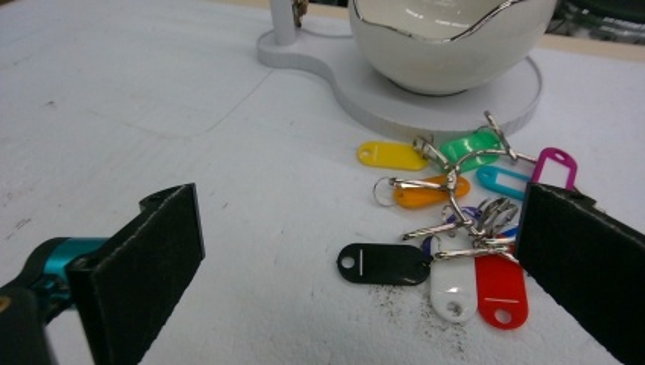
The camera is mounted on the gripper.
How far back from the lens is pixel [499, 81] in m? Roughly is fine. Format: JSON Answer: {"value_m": 0.26}
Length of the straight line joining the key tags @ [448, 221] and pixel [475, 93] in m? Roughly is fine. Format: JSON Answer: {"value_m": 0.12}
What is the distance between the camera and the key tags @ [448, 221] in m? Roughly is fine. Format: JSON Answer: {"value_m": 0.19}
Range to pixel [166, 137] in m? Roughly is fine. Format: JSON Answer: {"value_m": 0.26}
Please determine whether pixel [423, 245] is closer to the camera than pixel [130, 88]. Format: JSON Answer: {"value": true}
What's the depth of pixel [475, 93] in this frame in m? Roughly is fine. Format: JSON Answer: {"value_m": 0.25}
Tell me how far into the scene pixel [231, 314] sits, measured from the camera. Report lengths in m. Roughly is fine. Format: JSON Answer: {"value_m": 0.16}
